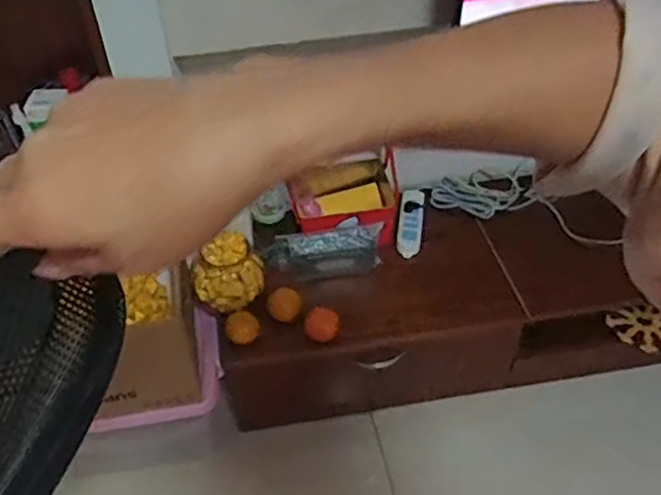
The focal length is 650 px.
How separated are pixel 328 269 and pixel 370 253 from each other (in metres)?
0.099

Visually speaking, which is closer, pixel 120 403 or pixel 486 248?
pixel 120 403

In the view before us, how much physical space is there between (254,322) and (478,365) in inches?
21.51

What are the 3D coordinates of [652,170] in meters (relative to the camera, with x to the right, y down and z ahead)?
(0.126, -0.030, 0.264)

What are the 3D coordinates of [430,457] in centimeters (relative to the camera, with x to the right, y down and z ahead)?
(21.8, 46.0, 145.7)

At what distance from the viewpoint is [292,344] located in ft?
4.324

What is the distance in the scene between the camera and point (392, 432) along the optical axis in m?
1.481

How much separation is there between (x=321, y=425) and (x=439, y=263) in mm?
450

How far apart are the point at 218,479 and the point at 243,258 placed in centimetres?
51.7

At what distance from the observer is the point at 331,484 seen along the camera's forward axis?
1.453 meters

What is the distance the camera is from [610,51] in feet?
0.784

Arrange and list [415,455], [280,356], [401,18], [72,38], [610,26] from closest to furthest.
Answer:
[610,26], [72,38], [401,18], [280,356], [415,455]

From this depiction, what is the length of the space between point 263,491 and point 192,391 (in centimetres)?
34.2

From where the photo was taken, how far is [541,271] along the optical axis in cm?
138.5

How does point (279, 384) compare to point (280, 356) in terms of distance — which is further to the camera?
point (279, 384)

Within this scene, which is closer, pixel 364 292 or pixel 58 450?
pixel 58 450

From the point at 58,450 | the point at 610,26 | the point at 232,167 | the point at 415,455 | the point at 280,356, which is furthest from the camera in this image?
the point at 415,455

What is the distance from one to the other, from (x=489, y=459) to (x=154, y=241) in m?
1.364

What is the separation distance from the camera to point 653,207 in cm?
26.0

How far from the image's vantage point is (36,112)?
3.856 feet

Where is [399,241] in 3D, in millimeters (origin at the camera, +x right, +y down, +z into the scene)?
(152, -14, 1472)

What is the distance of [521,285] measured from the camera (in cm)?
140.4

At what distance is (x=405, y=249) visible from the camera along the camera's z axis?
1472 mm
